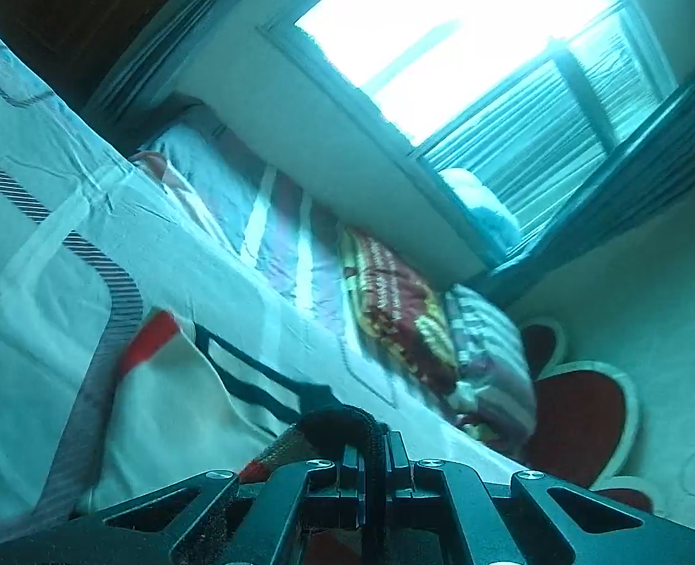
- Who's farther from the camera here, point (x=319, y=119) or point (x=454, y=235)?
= point (x=454, y=235)
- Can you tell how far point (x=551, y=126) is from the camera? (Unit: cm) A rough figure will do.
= 212
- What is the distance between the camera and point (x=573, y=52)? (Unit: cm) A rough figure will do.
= 185
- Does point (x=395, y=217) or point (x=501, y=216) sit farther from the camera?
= point (x=501, y=216)
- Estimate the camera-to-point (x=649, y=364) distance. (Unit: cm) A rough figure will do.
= 178
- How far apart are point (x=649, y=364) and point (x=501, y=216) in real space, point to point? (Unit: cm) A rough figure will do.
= 115
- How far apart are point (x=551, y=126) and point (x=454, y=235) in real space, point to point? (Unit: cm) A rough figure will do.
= 80
